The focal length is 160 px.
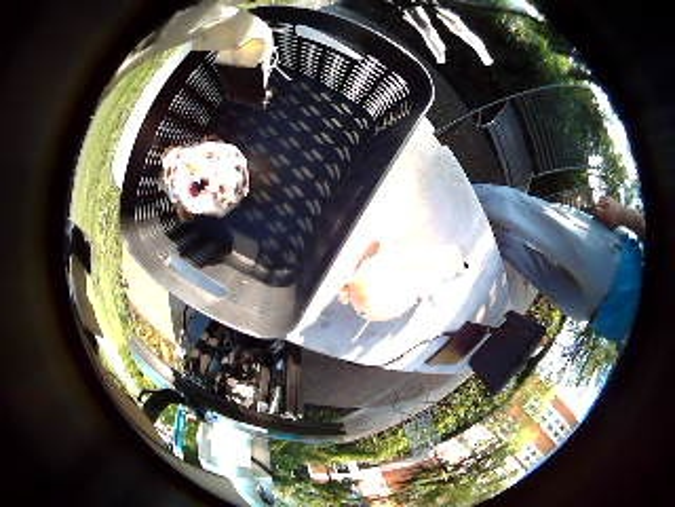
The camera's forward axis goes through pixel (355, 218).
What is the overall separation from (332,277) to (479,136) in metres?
1.461

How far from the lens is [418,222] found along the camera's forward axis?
31.8 cm

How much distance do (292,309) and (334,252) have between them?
102 millimetres

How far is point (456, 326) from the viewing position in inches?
18.59

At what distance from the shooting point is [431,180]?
306mm

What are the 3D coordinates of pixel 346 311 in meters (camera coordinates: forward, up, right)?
(0.335, -0.176, -0.012)

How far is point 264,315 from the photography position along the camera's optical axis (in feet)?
0.562

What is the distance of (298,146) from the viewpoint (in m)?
0.227

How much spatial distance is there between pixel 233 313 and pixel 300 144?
0.841 feet

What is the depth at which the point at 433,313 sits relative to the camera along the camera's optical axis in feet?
1.342

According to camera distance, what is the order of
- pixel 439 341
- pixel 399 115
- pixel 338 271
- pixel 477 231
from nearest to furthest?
pixel 399 115, pixel 338 271, pixel 477 231, pixel 439 341

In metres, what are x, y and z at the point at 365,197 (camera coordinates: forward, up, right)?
(0.141, 0.032, 0.012)

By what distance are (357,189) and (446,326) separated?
0.565 metres

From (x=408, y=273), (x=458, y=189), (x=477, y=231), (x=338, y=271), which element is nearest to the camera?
(x=408, y=273)

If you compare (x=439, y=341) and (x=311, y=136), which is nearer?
(x=311, y=136)

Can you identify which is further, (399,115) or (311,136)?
(311,136)

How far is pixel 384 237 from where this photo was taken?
306mm

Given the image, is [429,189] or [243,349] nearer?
[429,189]

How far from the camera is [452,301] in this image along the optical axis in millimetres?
418

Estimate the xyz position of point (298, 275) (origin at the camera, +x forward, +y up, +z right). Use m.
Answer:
(0.232, -0.065, -0.082)

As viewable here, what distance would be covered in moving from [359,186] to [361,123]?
153 mm

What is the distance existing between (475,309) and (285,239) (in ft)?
2.302

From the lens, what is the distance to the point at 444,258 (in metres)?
0.299
